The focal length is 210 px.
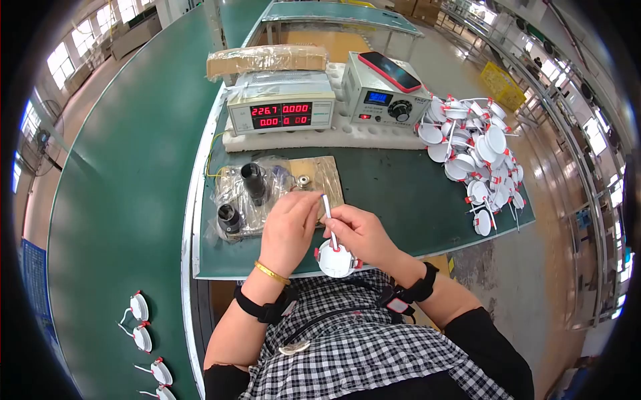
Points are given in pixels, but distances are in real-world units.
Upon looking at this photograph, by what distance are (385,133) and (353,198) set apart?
0.206m

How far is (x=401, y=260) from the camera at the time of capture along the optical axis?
0.947 feet

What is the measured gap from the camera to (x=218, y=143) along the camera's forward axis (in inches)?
18.35

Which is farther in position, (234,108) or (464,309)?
(234,108)

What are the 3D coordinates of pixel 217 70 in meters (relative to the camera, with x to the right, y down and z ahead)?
(-0.266, -0.315, 0.367)

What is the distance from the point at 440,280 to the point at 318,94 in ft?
1.316

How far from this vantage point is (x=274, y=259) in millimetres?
276

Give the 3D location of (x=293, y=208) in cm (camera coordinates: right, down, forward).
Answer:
(-4.7, 1.1, 28.2)

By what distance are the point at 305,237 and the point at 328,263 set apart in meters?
0.085

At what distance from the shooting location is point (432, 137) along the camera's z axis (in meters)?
0.487

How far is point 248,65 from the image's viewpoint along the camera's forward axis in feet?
1.235

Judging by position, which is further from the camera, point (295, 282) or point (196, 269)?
point (295, 282)

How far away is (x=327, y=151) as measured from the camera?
495 mm

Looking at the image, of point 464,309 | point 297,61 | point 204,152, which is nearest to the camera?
point 464,309

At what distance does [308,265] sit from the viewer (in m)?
0.380

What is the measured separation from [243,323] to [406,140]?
566 mm

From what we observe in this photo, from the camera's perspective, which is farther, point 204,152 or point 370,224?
point 204,152

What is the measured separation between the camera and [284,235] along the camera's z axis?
26.9 centimetres

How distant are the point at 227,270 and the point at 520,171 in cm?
104.0

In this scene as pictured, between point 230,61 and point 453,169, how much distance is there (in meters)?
0.658

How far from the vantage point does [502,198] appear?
472mm

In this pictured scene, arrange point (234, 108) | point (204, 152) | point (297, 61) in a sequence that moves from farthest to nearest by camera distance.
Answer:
point (204, 152)
point (297, 61)
point (234, 108)

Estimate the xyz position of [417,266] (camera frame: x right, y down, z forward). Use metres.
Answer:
(0.141, 0.103, 0.288)
